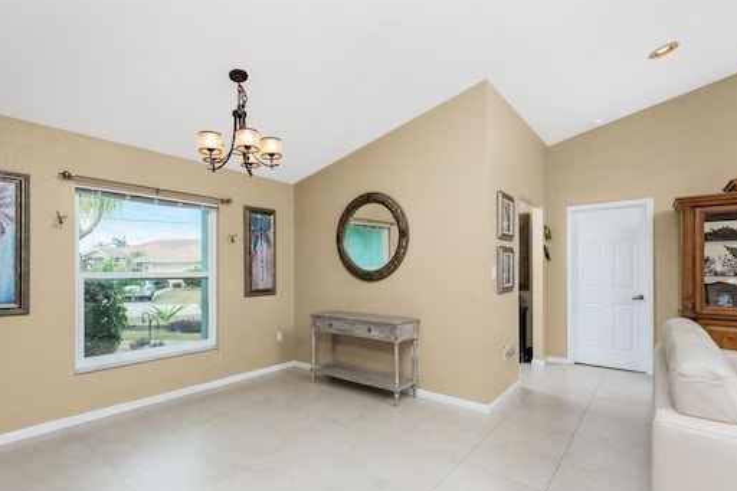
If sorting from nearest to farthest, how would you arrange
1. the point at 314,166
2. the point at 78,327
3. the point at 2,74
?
the point at 2,74 < the point at 78,327 < the point at 314,166

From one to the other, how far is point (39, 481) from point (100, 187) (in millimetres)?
2166

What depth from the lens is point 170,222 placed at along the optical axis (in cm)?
375

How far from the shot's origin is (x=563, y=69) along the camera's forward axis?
11.2 feet

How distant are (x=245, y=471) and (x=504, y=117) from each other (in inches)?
142

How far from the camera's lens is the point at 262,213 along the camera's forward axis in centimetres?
452

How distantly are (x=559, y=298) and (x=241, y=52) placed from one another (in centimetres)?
458

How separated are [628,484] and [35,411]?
13.2ft

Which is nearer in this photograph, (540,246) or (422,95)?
(422,95)

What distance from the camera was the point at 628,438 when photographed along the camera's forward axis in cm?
291

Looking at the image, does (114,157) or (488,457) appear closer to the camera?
(488,457)

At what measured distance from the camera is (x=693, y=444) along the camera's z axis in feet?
5.20

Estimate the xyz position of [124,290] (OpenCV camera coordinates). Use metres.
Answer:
(-2.23, 0.41, 3.41)

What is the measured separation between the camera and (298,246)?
489cm

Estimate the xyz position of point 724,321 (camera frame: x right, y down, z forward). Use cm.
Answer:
(323, 71, 377)

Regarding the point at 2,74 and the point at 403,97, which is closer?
the point at 2,74

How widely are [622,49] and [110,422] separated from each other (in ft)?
16.6

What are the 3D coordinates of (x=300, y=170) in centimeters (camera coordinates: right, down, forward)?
(-82, -86, 458)

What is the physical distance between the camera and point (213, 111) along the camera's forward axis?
3143 mm

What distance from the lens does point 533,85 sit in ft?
11.9

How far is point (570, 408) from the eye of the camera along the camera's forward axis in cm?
352

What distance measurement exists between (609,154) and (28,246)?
586 cm

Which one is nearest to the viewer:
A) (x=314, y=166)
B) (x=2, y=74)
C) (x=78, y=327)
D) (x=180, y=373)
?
(x=2, y=74)
